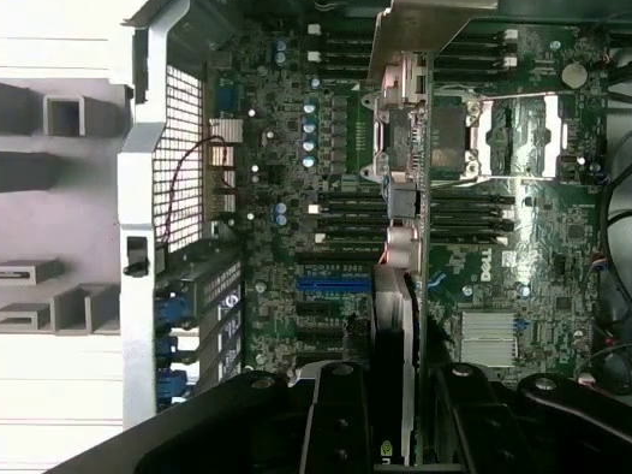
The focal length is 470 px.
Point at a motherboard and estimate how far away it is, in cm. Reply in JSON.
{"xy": [312, 203], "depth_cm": 36.2}
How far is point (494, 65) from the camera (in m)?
0.365
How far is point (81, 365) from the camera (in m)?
0.400
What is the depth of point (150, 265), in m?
0.226
